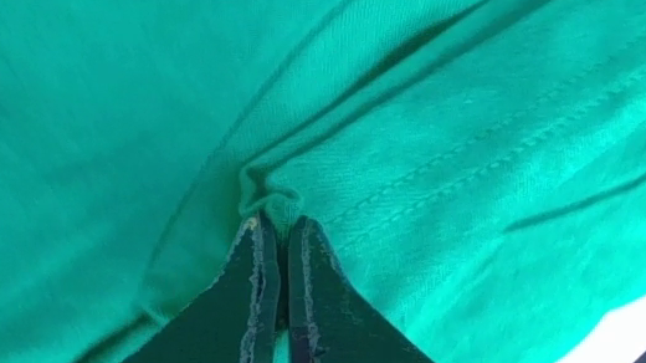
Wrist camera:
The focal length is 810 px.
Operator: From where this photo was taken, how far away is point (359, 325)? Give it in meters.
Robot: 0.096m
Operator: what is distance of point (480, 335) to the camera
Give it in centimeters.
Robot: 20.7cm
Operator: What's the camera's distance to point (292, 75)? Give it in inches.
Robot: 6.2in
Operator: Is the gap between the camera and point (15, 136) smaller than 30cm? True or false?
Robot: true
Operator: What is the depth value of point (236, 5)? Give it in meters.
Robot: 0.149m
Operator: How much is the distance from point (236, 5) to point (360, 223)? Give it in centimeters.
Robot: 4.9cm
